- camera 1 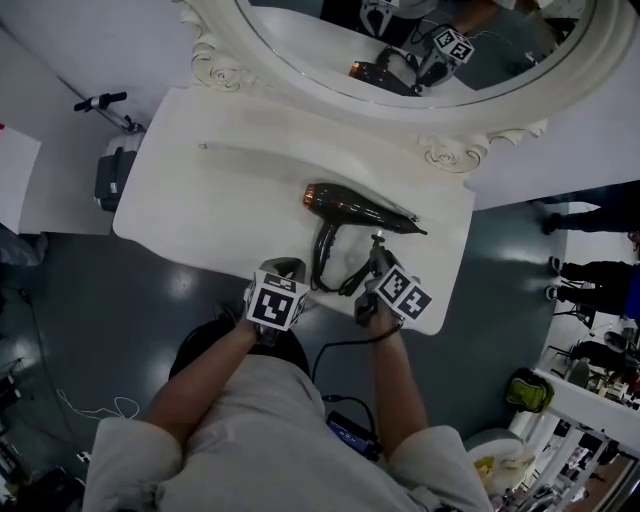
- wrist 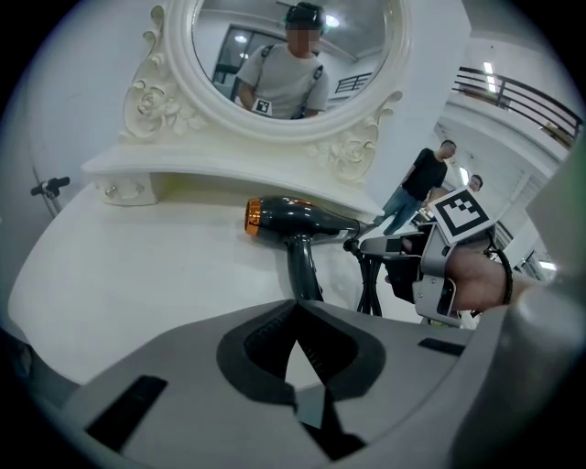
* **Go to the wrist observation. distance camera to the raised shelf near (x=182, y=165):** 6.9 in
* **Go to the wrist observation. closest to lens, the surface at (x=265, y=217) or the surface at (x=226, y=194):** the surface at (x=265, y=217)
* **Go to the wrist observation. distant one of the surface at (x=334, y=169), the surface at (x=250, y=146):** the surface at (x=334, y=169)
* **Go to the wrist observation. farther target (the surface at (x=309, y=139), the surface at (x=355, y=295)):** the surface at (x=309, y=139)
